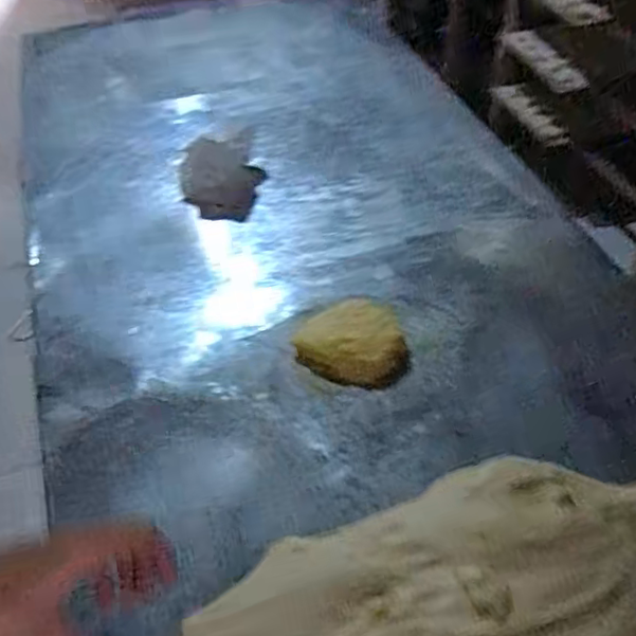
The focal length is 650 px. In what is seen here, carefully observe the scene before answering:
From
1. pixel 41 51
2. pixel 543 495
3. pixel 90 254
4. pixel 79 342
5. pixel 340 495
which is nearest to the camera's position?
pixel 543 495

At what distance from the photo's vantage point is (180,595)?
49.2cm

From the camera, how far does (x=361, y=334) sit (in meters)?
0.65

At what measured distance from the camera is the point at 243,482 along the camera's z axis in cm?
57.2

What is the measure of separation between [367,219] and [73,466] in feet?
1.46

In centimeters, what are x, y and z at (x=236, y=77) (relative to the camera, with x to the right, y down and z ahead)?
(-13.3, -39.5, 110.6)

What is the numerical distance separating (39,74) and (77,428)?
82.8 centimetres

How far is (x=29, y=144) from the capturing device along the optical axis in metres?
1.04

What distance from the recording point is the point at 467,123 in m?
0.95

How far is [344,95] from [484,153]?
0.25 meters

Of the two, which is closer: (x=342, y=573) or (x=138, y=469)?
(x=342, y=573)

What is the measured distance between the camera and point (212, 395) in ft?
2.07

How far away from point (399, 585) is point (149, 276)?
0.45m

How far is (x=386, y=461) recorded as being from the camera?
577 mm

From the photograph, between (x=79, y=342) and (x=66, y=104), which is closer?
(x=79, y=342)

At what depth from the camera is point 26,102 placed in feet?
3.62

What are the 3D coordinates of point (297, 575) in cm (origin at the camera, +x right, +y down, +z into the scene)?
(-1.5, 19.0, 47.6)

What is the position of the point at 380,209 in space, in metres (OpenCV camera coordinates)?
(0.081, -0.138, 0.838)

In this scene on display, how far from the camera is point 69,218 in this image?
84.9 cm

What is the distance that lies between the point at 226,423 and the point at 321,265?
23.1cm

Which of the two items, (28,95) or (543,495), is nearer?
(543,495)

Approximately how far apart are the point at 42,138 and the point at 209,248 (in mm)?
401

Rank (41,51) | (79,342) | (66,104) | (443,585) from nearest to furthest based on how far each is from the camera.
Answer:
(443,585) < (79,342) < (66,104) < (41,51)
